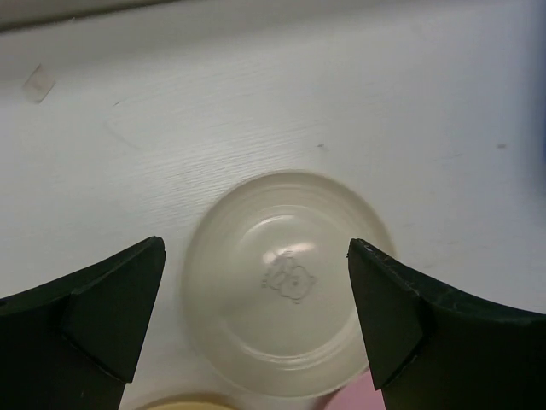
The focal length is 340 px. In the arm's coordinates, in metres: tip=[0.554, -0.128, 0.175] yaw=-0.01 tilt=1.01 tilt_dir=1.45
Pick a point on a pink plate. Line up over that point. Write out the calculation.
Pink plate: pixel (359, 395)
Where the gripper would land: (231, 245)
Offset right in the image ≈ 0.123 m
Offset up in the image ≈ -0.140 m
Image right, in the arm's axes = (cos(yaw), sin(yaw)) = (cos(-0.01), sin(-0.01)) = (1.000, -0.010)
Image up, in the arm's axes = (-sin(yaw), cos(yaw)) = (0.010, 1.000)
Move = offset right × image right + offset up × image up = 0.123 × (1.000, -0.010) + (-0.140) × (0.010, 1.000) = (0.122, -0.141) m
New position = tip + move = (0.554, -0.128) + (0.122, -0.141) = (0.676, -0.269) m
Distance to move = √(0.122² + (-0.141)²) = 0.186 m
Lined up already (within 0.02 m)? 0.186 ≥ 0.02, so no
